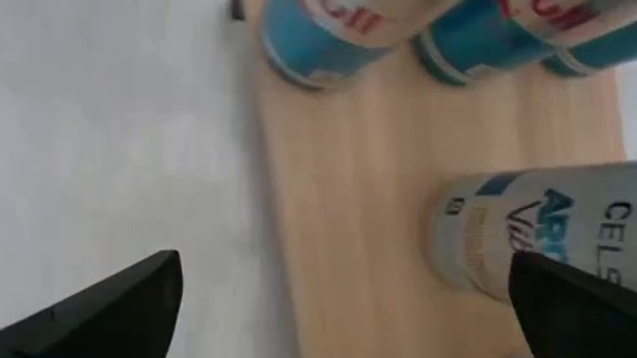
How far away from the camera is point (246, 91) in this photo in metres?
0.246

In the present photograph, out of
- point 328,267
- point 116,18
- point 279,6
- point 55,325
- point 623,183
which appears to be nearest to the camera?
point 55,325

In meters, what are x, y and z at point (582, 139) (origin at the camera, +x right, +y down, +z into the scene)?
(0.140, -0.021, 0.248)

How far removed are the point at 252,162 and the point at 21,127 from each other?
112mm

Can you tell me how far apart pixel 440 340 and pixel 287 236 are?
9.1cm

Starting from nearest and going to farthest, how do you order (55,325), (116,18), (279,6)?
(55,325), (279,6), (116,18)

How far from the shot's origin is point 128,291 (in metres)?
0.079

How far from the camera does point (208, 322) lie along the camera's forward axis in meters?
0.233

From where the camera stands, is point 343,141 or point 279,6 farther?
point 343,141

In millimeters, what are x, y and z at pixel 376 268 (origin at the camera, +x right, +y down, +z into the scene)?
(27, 42, 212)

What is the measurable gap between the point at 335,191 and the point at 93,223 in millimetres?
120

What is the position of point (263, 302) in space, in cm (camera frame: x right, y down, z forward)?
(-2.9, 6.6, 24.2)

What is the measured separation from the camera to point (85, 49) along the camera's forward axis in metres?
0.225

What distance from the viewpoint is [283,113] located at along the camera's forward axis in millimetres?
204

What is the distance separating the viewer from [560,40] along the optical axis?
0.529ft

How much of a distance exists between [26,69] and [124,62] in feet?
0.148

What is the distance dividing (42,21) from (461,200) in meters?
0.215

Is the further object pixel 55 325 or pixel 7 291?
pixel 7 291

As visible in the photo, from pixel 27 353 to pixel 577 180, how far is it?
159mm

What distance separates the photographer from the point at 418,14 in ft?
0.400

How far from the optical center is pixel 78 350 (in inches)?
2.50

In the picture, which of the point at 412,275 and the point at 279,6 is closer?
the point at 279,6

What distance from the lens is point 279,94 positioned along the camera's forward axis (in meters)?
0.203
